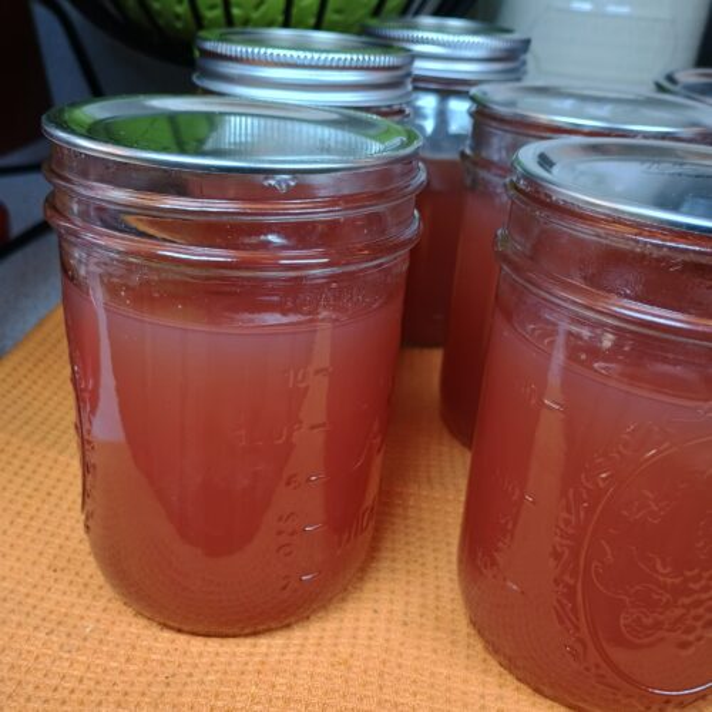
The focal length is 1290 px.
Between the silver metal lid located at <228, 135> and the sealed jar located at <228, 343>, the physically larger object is the sealed jar.
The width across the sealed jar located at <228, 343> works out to 75 mm.
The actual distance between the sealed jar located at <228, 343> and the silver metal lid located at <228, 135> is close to 51 mm.
